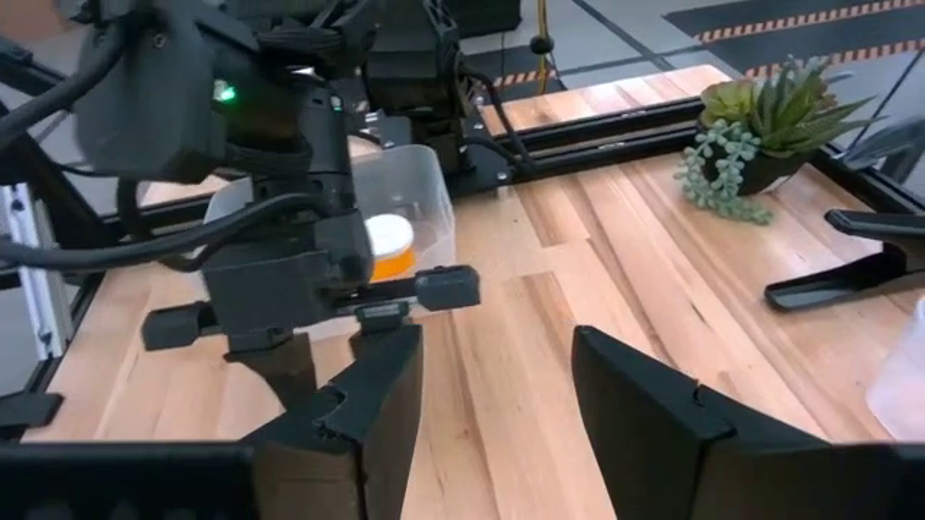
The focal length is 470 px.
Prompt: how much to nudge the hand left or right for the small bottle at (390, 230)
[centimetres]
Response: 6.4 centimetres left

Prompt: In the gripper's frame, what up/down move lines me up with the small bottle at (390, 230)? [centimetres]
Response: 4.6 centimetres down

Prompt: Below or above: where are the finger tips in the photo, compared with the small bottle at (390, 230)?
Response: below

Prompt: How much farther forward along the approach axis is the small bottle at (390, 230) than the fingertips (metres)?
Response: 0.247 metres

